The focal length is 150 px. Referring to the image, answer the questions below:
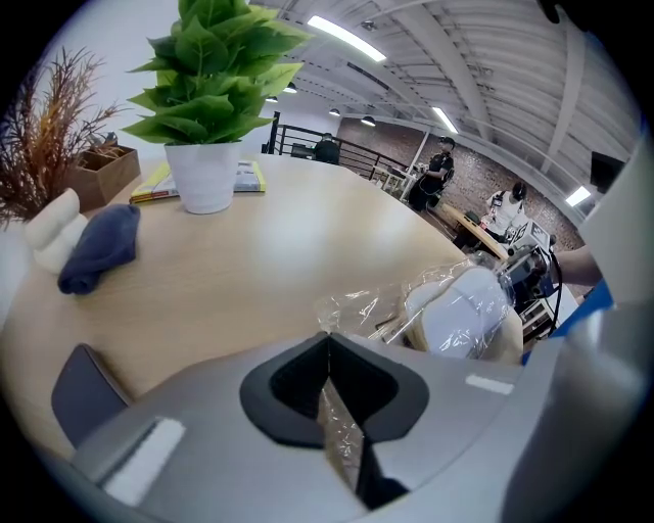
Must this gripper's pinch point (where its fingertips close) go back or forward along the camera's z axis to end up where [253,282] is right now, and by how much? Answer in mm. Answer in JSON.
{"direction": "forward", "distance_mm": 28}

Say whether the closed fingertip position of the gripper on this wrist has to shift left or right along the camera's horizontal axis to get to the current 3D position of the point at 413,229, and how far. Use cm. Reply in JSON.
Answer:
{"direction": "right", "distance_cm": 22.5}

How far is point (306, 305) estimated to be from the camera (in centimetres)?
13.6

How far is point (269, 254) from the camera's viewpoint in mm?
169

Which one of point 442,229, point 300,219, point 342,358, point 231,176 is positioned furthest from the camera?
point 442,229

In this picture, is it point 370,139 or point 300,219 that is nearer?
point 300,219

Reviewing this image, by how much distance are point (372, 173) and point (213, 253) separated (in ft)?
14.50

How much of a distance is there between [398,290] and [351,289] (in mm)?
68

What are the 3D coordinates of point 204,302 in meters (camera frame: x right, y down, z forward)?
(-0.101, 0.038, 0.107)

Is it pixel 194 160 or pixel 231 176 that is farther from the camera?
pixel 231 176

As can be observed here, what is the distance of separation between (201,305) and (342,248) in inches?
6.98

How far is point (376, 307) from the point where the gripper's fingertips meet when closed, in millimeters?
65

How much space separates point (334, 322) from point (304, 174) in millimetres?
463

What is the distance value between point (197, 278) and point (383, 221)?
355 mm

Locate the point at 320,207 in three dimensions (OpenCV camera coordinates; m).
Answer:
(-0.010, -0.100, 0.296)

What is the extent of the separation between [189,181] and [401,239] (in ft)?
1.19

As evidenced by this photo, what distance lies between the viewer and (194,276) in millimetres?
120

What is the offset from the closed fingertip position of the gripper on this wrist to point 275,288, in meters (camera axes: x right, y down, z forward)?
(-0.055, -0.025, 0.030)

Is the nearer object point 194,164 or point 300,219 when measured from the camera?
point 194,164

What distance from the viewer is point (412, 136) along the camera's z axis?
12.177 ft

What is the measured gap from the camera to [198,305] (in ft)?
0.34

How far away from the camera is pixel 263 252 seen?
0.551 feet

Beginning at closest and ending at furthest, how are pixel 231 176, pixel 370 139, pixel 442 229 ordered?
1. pixel 231 176
2. pixel 442 229
3. pixel 370 139

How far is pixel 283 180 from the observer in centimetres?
36.2

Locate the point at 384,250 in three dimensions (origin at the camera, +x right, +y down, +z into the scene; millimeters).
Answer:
(99, -12, 246)

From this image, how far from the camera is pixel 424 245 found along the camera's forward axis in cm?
31.8

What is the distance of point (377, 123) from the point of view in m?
4.27
